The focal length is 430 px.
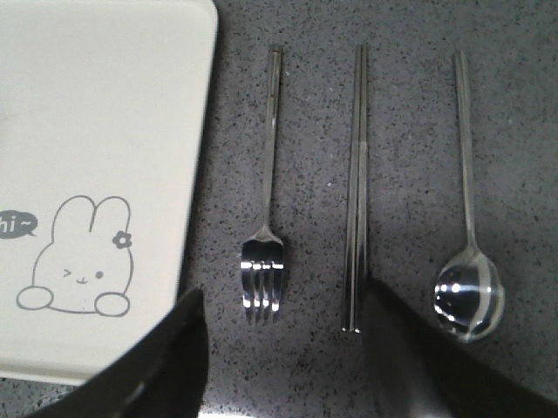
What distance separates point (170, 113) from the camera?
288 mm

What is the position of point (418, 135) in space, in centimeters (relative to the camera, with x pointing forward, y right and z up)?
(27.5, 9.1, 4.1)

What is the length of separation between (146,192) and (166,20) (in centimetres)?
13.2

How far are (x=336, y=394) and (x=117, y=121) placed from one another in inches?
8.53

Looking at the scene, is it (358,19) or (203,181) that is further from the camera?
(358,19)

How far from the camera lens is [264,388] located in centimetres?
23.2

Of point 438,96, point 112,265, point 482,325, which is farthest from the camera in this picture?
point 438,96

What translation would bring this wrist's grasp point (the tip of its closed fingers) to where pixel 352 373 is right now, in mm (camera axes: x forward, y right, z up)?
(116, 38, -62)

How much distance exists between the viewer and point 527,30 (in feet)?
0.970

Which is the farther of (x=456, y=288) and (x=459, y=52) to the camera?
(x=459, y=52)

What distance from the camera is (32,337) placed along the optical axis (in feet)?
0.804

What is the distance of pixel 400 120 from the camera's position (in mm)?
279

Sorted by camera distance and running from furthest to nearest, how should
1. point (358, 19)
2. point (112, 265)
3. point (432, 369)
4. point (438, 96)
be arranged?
point (358, 19) > point (438, 96) > point (112, 265) > point (432, 369)

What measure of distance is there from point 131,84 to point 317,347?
0.211m

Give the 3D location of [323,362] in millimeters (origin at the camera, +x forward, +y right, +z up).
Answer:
(235, 26, -89)

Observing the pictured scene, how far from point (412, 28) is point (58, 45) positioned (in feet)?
0.826

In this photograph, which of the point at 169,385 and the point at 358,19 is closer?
the point at 169,385

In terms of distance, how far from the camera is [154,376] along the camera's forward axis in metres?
0.073

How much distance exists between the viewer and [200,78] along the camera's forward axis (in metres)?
0.295

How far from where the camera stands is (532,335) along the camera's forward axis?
9.18 inches

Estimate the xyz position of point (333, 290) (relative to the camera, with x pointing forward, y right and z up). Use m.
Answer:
(0.247, 0.033, -0.053)

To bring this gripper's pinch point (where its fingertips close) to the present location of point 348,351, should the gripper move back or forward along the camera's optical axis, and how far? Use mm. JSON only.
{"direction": "forward", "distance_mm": 119}

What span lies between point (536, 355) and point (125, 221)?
244 millimetres

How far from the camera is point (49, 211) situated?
0.887 ft

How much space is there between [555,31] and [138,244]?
310 mm

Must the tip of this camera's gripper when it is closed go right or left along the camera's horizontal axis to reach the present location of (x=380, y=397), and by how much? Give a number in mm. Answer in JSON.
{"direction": "right", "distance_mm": 21}

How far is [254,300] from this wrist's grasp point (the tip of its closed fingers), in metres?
0.133
